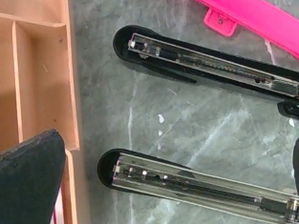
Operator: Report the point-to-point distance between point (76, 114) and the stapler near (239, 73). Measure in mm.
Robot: 119 millimeters
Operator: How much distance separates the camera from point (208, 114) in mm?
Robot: Maybe 318 millimeters.
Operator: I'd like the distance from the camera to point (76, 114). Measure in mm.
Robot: 274 millimeters.
